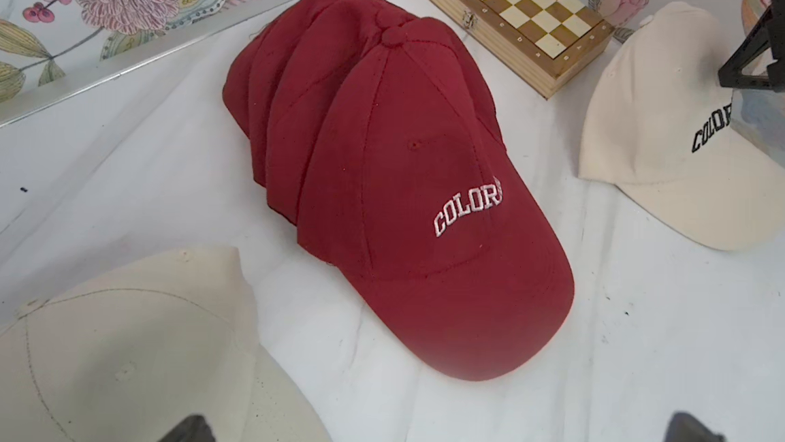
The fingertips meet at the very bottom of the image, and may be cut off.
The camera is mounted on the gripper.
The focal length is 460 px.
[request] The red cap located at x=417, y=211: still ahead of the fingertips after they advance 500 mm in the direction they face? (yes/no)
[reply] No.
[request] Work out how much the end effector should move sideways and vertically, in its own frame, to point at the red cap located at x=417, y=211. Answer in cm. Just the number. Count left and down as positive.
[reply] (+1.5, +6.3)
